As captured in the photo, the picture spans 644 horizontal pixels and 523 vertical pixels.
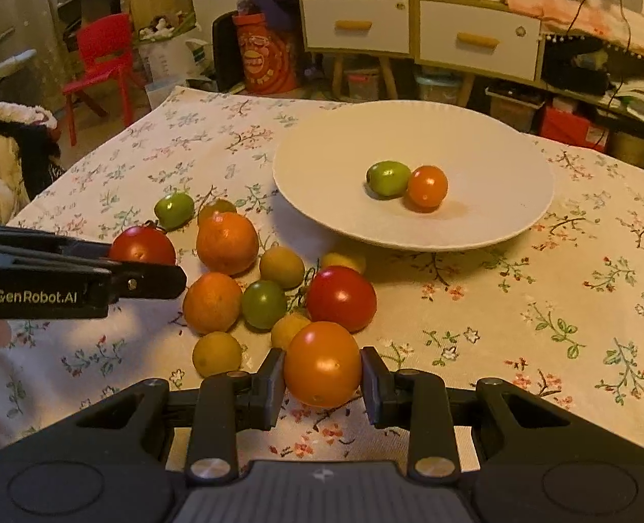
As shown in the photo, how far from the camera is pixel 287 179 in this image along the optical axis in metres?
0.263

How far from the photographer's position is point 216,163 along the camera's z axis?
36.3 cm

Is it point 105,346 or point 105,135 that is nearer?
point 105,346

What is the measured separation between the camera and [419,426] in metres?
0.072

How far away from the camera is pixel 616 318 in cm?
18.5

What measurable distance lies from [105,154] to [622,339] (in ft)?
1.848

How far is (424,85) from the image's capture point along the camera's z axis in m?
1.110

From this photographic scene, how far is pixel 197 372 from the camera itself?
0.191 metres

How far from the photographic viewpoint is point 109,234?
0.995ft

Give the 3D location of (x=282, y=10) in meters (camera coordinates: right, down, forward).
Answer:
(-0.142, -0.908, 1.156)

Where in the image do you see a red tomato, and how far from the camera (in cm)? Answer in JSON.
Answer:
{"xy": [340, 298], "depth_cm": 19.7}

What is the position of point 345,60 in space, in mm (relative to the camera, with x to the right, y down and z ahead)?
(82, -700, 1195)

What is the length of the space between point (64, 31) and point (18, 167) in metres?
1.962

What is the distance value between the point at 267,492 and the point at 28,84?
2438mm

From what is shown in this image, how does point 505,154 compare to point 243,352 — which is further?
point 505,154

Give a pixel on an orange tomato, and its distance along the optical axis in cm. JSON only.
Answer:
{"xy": [323, 364], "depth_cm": 13.1}

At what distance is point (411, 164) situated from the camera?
0.319m

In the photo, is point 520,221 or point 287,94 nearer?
point 520,221

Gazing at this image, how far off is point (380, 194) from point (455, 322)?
121mm
